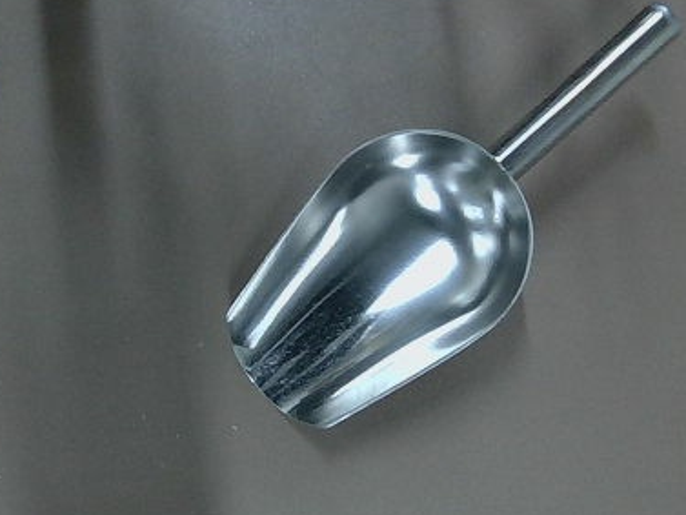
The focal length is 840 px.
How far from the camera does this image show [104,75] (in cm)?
41.5

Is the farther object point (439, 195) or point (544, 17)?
point (544, 17)

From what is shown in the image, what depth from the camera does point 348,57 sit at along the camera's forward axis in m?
0.417

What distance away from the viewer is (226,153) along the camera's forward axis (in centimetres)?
41.0

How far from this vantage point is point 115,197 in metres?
0.406

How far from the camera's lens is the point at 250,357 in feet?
1.265

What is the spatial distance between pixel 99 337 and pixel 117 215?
0.060 metres

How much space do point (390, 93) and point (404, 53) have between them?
0.021 metres

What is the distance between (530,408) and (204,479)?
156 mm

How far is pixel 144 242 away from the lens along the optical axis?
40.3 centimetres

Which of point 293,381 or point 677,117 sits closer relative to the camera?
point 293,381

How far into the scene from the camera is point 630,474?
390 mm

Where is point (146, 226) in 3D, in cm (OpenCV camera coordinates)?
(-9.5, -1.5, 40.4)

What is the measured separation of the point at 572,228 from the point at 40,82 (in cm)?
26.8

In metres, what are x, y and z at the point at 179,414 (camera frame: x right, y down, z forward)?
(-0.077, 0.074, 0.391)

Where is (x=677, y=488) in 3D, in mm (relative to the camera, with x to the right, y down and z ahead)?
(153, 106, 389)

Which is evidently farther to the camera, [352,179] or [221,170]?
[221,170]

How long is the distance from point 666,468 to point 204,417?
0.704 feet

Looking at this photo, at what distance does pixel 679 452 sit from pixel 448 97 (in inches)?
7.79

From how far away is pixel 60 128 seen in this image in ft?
1.347

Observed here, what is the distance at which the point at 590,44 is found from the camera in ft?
1.376
